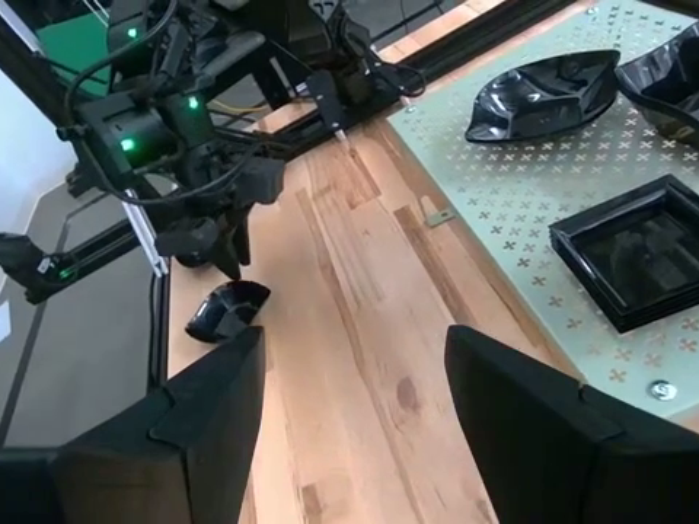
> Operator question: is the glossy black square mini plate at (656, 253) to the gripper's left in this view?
no
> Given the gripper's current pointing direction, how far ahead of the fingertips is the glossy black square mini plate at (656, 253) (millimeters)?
108
